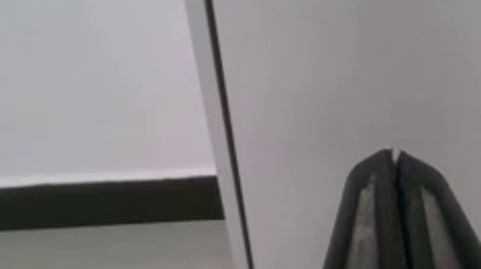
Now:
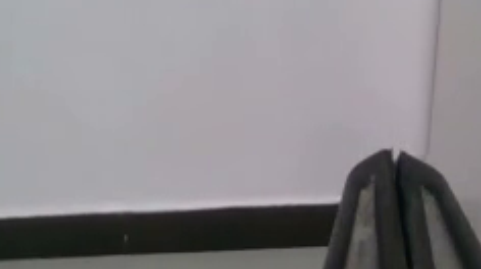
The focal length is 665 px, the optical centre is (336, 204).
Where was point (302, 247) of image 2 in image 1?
[127, 225]
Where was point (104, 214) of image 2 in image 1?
out of view
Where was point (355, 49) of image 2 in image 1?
[131, 10]
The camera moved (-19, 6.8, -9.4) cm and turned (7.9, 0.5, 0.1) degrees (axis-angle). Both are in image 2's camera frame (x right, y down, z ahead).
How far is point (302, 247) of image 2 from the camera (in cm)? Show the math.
Same point in image 1: (127, 225)
Lens distortion: small
Without the rotation = (127, 225) rotated by (-7.9, -0.5, -0.1) degrees = (118, 318)
Shift in x = 118 − 302 = -184 px
Pixels from centre = 118 − 336 = -218 px
Depth = (focal length × move right − pixels from centre × move ahead) ÷ shift = (665 × (-19) − (-218) × (-9.4)) ÷ (-184) = (-12635 − 2049.2) ÷ (-184) = -14684.2 ÷ (-184) = 79.8 cm
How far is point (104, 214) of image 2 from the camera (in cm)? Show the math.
Same point in image 1: out of view, so can't triangulate
Estimated depth ≈ 73.3 cm
